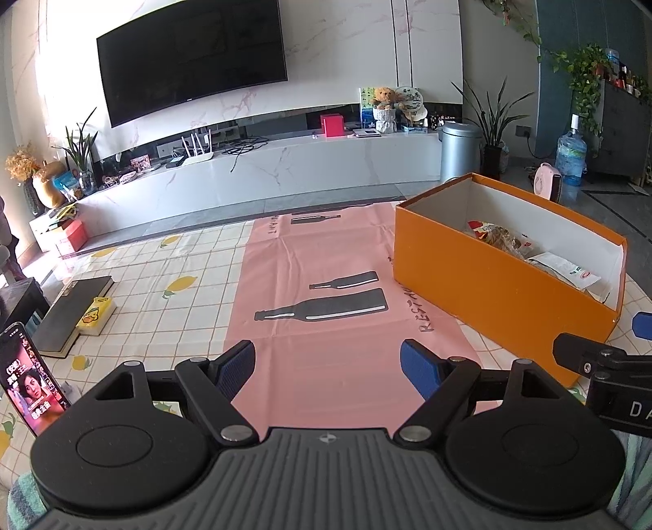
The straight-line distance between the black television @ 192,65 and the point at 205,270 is 159.2 centimetres.
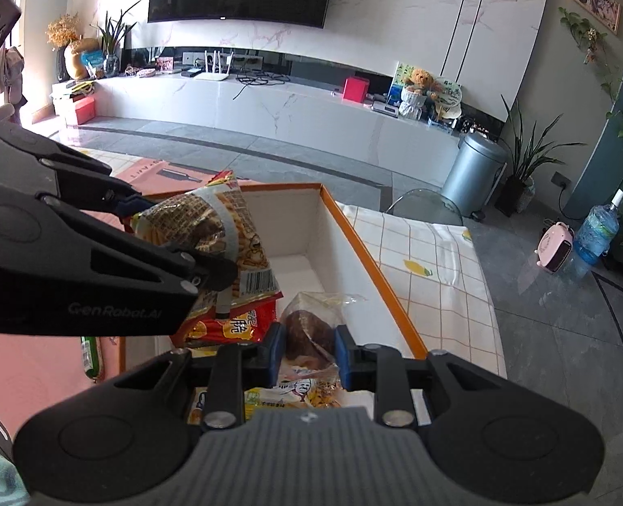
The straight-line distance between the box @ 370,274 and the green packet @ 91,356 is 28.9 centimetres.
